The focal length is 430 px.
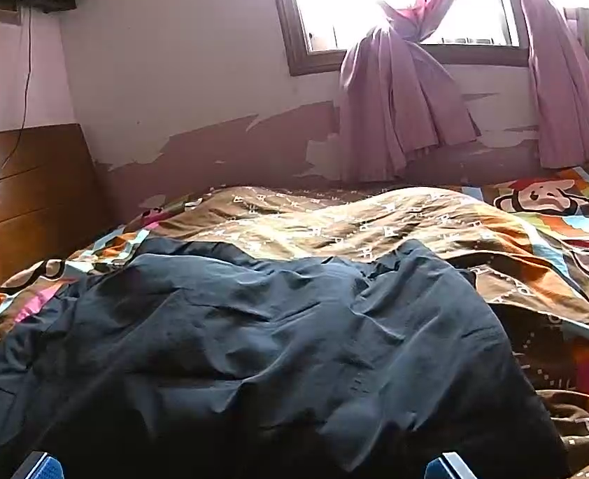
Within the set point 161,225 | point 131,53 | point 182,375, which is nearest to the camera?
point 182,375

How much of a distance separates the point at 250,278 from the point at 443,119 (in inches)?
49.42

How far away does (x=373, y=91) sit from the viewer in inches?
55.21

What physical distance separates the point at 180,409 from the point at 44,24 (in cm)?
188.6

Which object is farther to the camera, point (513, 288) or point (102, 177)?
point (102, 177)

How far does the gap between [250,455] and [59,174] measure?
1506mm

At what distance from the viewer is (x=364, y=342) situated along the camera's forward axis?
310 mm

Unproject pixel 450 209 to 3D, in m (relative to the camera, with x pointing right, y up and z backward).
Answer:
(0.302, 0.069, -0.801)

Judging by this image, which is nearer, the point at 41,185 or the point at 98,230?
the point at 41,185

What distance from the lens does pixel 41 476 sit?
3.25 inches

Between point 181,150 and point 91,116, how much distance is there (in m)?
0.45

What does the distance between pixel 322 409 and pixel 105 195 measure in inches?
67.59

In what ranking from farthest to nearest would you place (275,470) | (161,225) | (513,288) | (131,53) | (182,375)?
1. (131,53)
2. (161,225)
3. (513,288)
4. (182,375)
5. (275,470)

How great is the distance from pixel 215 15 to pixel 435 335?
1578 millimetres

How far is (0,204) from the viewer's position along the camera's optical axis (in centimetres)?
110.4

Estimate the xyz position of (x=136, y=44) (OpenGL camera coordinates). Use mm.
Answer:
(-603, 833, -1569)

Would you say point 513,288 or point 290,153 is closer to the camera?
point 513,288

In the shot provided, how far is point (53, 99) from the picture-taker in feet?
4.96

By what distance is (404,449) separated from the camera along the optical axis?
0.732ft

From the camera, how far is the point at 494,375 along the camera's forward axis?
250 millimetres

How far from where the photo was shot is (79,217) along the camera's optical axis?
1498 mm

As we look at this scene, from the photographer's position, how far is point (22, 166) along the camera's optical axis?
4.055 feet

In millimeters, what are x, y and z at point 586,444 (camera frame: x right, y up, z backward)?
(239, -142, -256)
